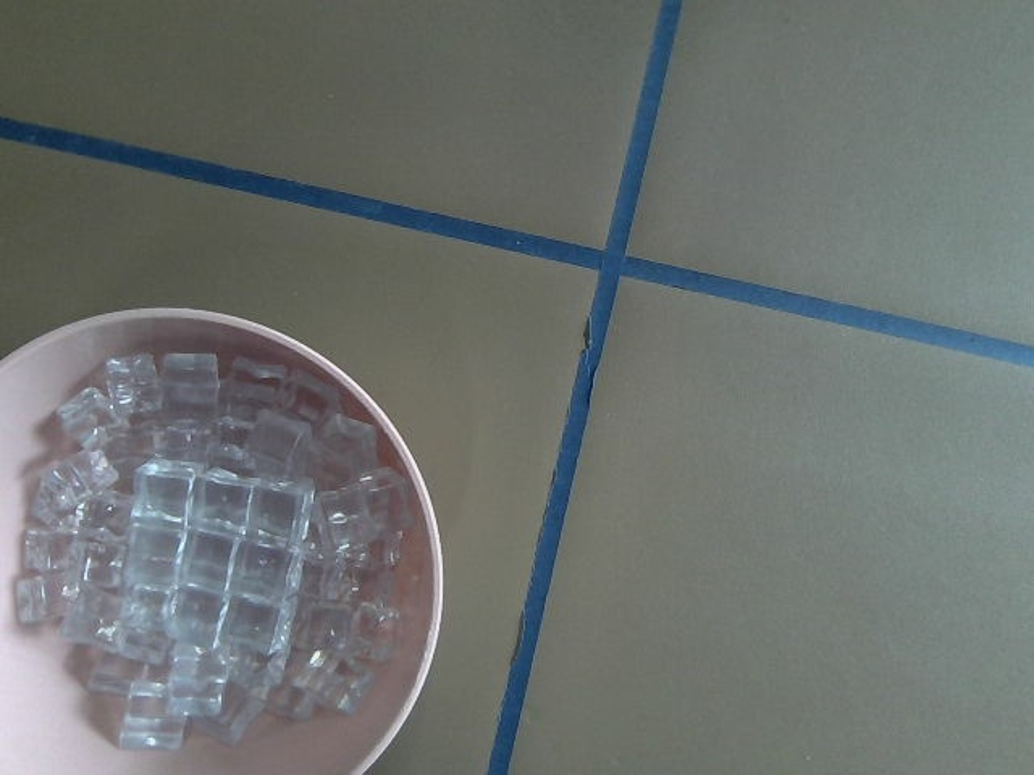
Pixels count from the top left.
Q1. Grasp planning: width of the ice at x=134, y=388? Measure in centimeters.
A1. about 2 centimetres

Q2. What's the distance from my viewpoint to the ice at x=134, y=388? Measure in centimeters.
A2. about 32 centimetres

